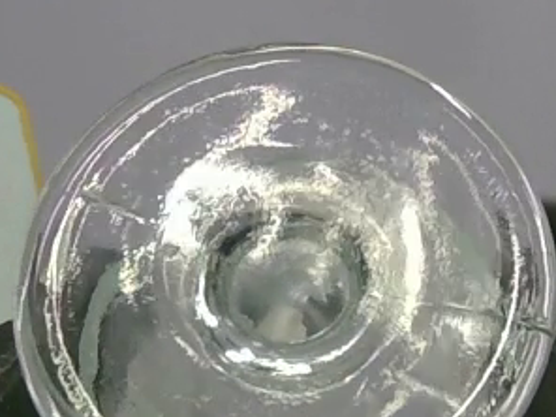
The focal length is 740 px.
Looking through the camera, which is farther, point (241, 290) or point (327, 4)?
point (327, 4)

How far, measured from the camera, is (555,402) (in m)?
0.097

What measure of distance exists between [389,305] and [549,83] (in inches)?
21.01

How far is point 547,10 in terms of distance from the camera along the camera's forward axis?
556 millimetres

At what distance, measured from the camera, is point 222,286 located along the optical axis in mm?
103

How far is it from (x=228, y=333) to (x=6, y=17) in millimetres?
787

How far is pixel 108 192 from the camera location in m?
0.104

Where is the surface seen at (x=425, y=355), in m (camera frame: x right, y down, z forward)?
(0.019, 0.019, 0.095)

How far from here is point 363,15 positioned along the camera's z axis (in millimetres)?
625

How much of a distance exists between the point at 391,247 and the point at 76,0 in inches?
28.41

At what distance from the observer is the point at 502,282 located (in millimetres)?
97

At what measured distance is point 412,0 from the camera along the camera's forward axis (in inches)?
23.64

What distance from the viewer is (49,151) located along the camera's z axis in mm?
850

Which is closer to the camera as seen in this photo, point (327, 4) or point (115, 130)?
point (115, 130)

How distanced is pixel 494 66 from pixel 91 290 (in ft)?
1.795

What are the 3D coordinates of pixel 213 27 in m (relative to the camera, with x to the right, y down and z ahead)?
(-0.060, -0.171, 0.697)

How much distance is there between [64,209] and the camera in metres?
0.102

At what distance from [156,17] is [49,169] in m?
0.242

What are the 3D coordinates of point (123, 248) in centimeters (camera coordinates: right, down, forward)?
(-2.1, 0.5, 10.2)
